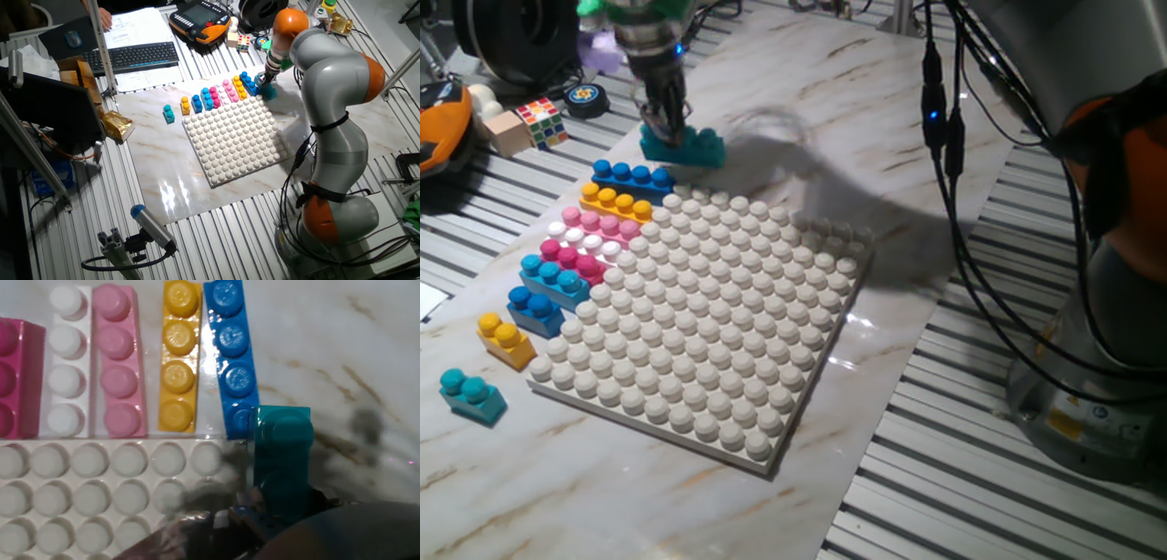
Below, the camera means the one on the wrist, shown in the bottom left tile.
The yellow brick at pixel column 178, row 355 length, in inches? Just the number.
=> 4.7
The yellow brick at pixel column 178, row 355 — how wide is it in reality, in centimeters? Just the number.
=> 3.1
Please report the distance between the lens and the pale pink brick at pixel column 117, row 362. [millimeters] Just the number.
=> 313
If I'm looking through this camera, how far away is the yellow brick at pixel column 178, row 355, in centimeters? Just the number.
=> 30.9
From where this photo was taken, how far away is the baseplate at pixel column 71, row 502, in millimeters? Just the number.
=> 312
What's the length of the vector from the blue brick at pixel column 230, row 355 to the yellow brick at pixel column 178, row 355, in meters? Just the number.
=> 0.046
